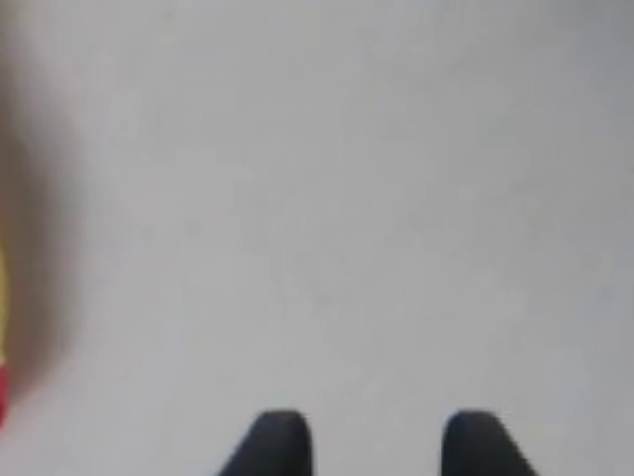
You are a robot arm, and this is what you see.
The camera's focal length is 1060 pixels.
What's the camera depth reading for pixel 310,269 in centimeters?
about 24.1 cm

Please report the distance between the lens and pixel 76,351. Measure in centimeters.
about 23.9 cm

How distant is pixel 578,364 from pixel 539,150 in centimeters?
about 5.0 cm

What is the distance between the camera and pixel 531,27 in centimeters?
about 24.5 cm

please estimate depth for pixel 215,113
Measure in centimeters.
about 24.1 cm

What is the depth value of pixel 234,429 in centimeters?
about 24.0 cm

Distance of pixel 539,150 from the lens in centimeters?
about 24.4 cm

how far apart pixel 215,113 and pixel 234,429
Measure in centimeters.
about 7.1 cm

